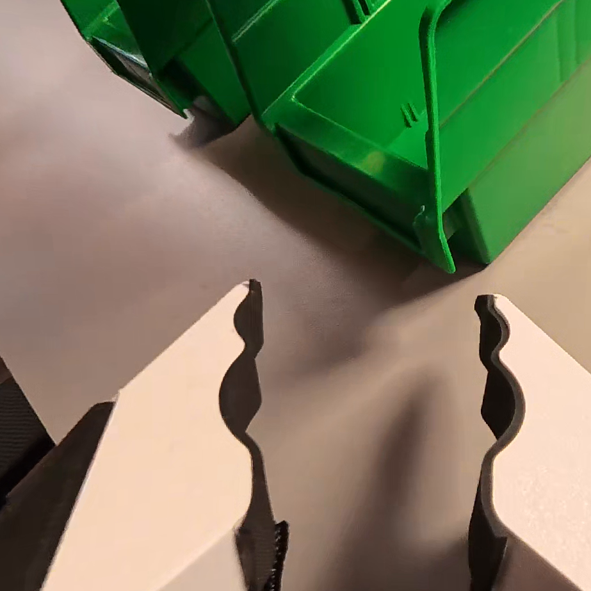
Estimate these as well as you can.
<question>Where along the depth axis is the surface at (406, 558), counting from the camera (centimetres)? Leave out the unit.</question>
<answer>15</answer>
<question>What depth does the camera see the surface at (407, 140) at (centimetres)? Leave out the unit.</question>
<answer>23</answer>
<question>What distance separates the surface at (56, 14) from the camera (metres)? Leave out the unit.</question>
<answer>0.53</answer>
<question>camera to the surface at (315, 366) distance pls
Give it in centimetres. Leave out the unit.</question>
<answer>20</answer>
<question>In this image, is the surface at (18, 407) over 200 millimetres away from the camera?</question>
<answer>yes</answer>
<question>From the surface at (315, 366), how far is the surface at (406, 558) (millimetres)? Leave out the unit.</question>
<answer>77</answer>
